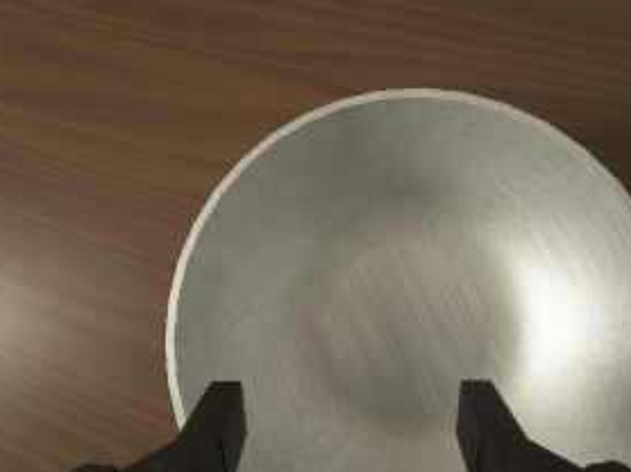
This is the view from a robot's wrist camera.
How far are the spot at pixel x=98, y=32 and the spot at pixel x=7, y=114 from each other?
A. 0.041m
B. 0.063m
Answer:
B
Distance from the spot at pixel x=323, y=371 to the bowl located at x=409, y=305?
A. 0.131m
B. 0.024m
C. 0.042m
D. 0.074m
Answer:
C
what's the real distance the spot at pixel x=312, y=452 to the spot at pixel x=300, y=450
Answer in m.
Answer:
0.004m
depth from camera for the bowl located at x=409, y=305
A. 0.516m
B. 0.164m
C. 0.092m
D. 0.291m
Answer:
B
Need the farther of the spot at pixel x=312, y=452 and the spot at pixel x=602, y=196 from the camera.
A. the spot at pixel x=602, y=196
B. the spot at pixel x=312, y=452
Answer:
B
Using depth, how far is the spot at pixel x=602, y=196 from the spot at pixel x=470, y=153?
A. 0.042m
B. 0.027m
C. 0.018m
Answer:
A
